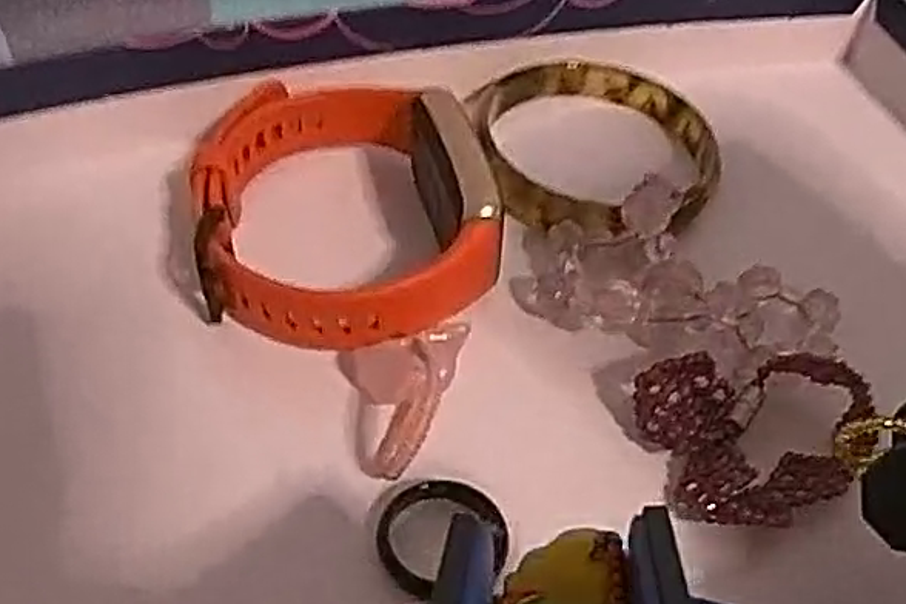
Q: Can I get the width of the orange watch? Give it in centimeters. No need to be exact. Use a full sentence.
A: For the orange watch, the width is 6 cm.
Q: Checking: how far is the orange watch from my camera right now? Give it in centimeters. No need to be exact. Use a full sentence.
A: The depth at the orange watch is 20 cm.
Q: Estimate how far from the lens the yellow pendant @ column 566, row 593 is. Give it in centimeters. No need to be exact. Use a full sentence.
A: The yellow pendant @ column 566, row 593 appears at a camera distance of 12 cm.
